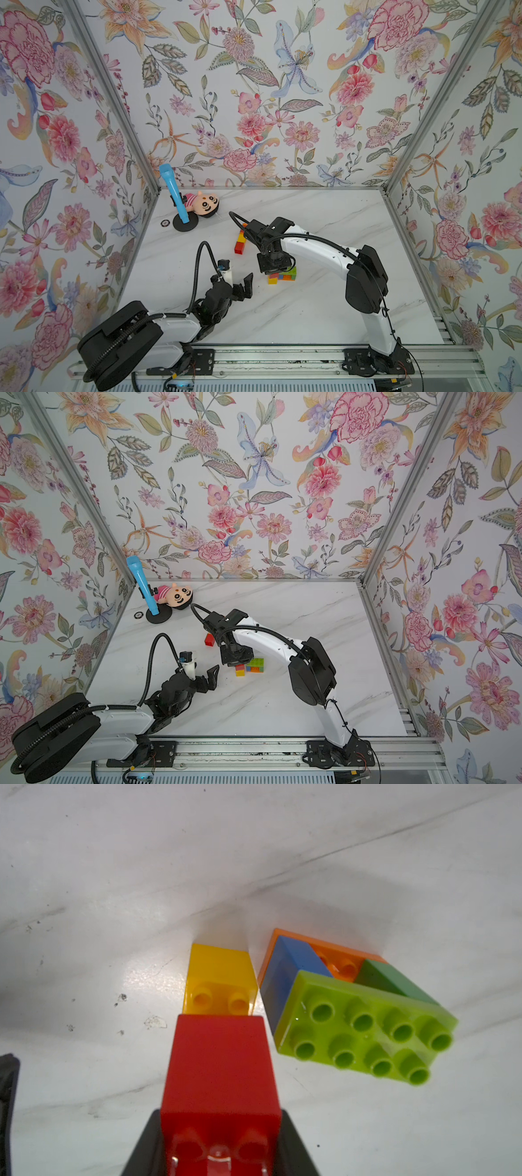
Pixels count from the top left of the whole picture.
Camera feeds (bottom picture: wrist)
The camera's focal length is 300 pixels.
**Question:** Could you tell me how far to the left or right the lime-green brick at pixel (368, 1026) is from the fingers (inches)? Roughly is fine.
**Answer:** 2 inches right

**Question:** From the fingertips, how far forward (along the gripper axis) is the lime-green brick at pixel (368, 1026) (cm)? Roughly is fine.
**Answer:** Around 3 centimeters

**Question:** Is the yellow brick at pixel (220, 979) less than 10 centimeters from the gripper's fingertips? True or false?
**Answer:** True

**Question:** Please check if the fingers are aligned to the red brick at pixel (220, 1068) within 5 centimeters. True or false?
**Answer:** True

